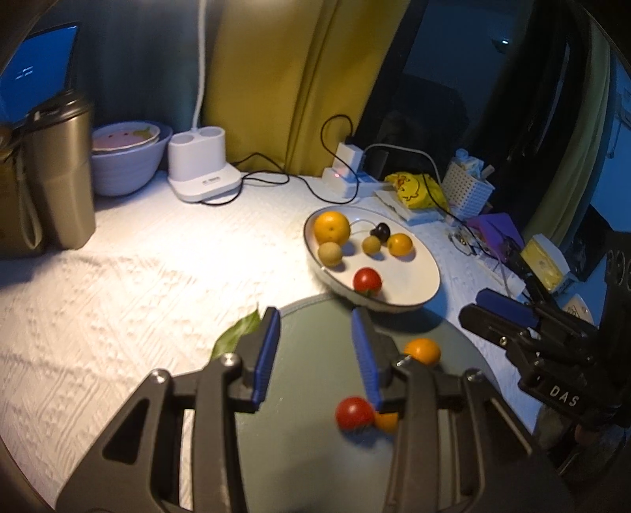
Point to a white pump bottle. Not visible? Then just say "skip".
skip
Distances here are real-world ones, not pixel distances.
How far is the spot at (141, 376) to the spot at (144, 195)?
25.6 cm
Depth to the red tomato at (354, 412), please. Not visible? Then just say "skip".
13.9 cm
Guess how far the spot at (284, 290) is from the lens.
23.6 cm
